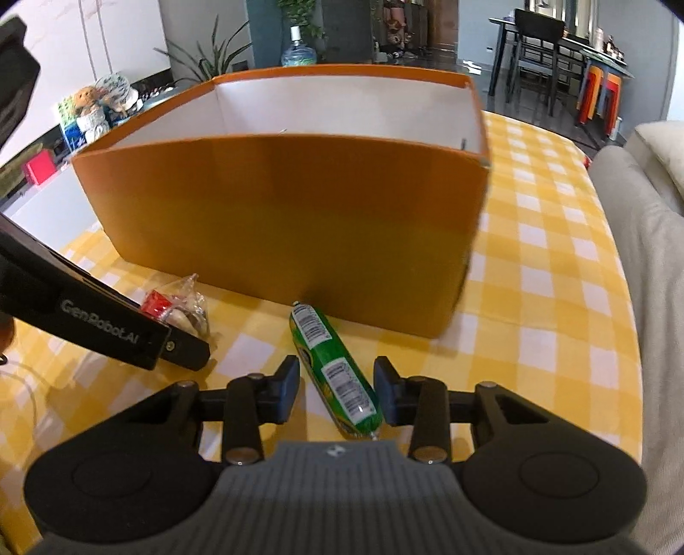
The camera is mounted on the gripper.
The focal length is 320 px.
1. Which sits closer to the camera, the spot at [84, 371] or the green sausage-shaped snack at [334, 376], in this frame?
green sausage-shaped snack at [334, 376]
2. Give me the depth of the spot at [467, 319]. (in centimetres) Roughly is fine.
19
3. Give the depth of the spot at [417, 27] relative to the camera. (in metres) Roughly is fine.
3.78
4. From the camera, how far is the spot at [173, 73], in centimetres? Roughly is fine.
138
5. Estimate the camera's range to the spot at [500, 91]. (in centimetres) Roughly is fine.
229
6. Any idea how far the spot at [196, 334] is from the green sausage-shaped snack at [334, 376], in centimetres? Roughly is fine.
9
